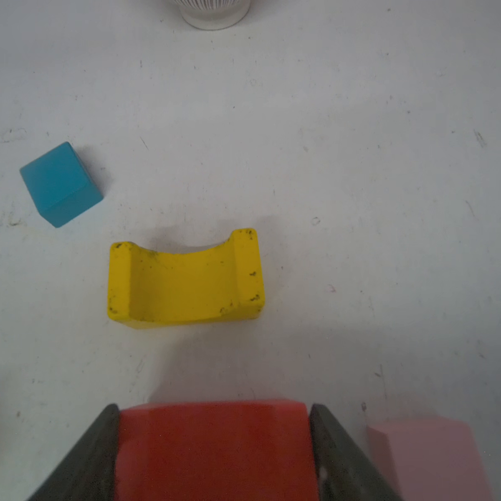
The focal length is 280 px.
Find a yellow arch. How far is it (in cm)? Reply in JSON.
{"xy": [185, 282], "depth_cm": 11.6}
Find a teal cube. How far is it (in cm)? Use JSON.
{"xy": [61, 184], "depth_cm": 13.8}
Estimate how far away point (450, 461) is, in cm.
9.1
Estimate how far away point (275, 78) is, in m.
0.168
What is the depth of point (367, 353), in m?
0.115
